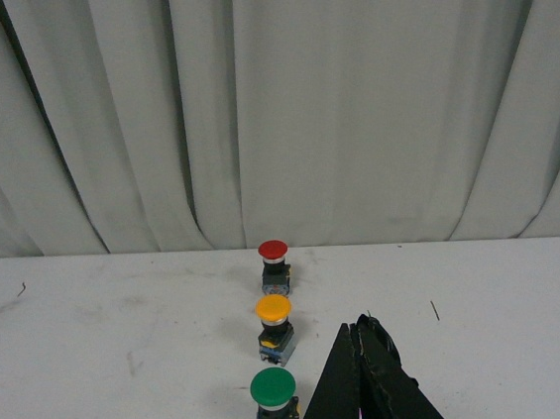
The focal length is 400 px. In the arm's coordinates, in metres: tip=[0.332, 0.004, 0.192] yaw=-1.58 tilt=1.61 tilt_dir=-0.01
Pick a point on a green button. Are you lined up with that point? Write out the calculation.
Green button: at (272, 401)
Where the gripper would land if it went straight down: below the image
Gap right in the image ~ -0.041 m
Gap up in the image ~ 0.143 m
Image right, in the arm's axes = (cos(yaw), sin(yaw)) = (cos(-1.58), sin(-1.58)) = (-0.009, -1.000)
Image up, in the arm's axes = (-sin(yaw), cos(yaw)) = (1.000, -0.009)
Move = gap right * image right + gap up * image up = -0.041 * (-0.009, -1.000) + 0.143 * (1.000, -0.009) = (0.143, 0.040) m
Goal = tip + move = (0.332, 0.004) + (0.143, 0.040) = (0.475, 0.044) m
Distance to move = sqrt(0.143**2 + 0.040**2) = 0.148 m
Lined up (within 0.02 m)? 0.148 >= 0.02, so no
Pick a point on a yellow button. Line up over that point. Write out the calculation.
Yellow button: at (276, 327)
Where the gripper would land if it went straight down: below the image
Gap right in the image ~ -0.046 m
Gap up in the image ~ 0.253 m
Image right, in the arm's axes = (cos(yaw), sin(yaw)) = (cos(-1.58), sin(-1.58)) = (-0.009, -1.000)
Image up, in the arm's axes = (-sin(yaw), cos(yaw)) = (1.000, -0.009)
Move = gap right * image right + gap up * image up = -0.046 * (-0.009, -1.000) + 0.253 * (1.000, -0.009) = (0.253, 0.044) m
Goal = tip + move = (0.332, 0.004) + (0.253, 0.044) = (0.585, 0.048) m
Distance to move = sqrt(0.253**2 + 0.044**2) = 0.257 m
Lined up before moving (within 0.02 m)? 0.257 >= 0.02, so no
